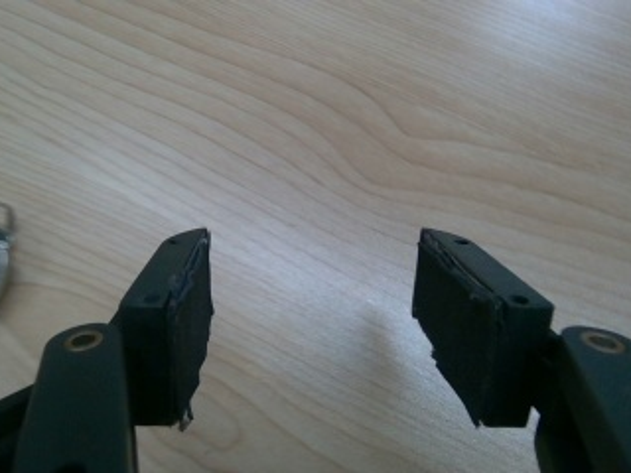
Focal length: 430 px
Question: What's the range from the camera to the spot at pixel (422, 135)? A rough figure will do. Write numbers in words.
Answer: sixteen centimetres

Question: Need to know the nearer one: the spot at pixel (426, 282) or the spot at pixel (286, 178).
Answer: the spot at pixel (426, 282)

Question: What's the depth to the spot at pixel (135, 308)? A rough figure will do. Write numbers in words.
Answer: seven centimetres

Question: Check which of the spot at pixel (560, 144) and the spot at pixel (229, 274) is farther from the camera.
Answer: the spot at pixel (560, 144)

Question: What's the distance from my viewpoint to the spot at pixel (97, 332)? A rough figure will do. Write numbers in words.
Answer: seven centimetres

